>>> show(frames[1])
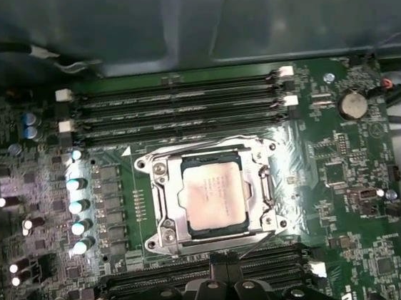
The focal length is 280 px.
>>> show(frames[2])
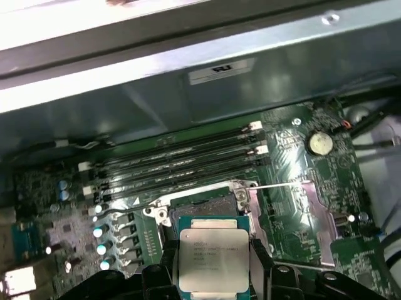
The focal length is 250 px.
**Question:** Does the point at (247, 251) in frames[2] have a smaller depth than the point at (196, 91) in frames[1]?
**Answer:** Yep

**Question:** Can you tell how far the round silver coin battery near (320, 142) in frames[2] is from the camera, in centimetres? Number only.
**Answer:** 21.4

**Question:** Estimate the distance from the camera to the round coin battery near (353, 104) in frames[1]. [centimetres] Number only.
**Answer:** 20.6

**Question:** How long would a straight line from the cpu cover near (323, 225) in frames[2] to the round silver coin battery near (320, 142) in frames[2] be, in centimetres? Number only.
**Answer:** 7.2

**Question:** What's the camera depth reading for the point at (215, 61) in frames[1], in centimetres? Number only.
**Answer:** 19.8

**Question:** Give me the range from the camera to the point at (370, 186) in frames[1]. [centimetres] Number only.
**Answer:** 20.9

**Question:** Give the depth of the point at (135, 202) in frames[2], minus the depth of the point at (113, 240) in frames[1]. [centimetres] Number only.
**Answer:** 2.9

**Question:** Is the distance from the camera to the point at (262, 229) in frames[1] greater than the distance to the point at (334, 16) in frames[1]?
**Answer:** Yep

